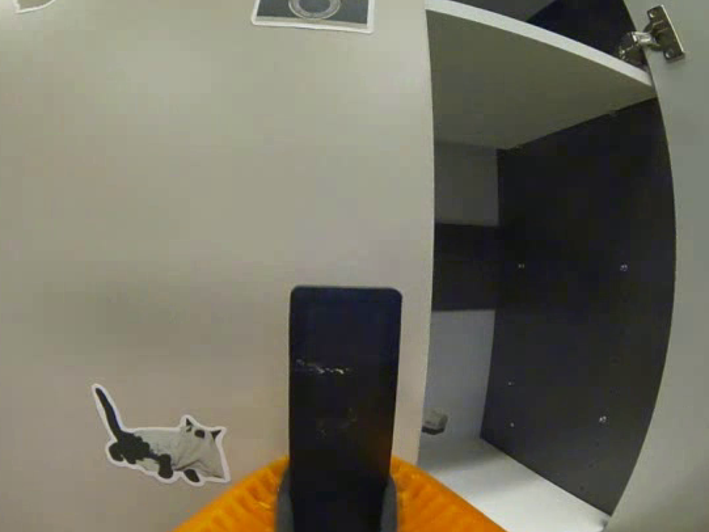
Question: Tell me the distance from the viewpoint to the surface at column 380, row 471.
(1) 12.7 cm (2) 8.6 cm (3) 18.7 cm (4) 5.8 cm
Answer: 1

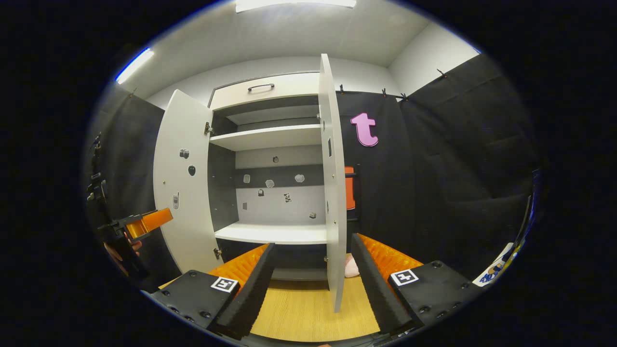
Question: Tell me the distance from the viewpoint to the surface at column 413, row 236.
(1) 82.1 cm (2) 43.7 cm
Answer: 2

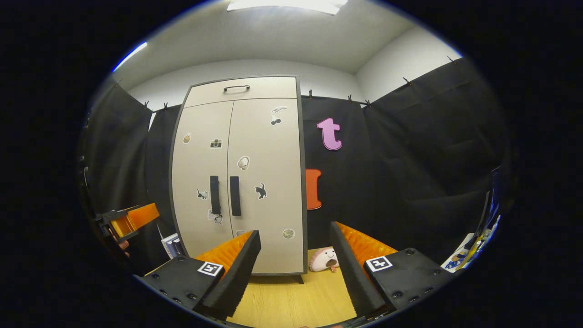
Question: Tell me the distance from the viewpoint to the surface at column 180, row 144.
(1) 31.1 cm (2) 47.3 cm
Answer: 2

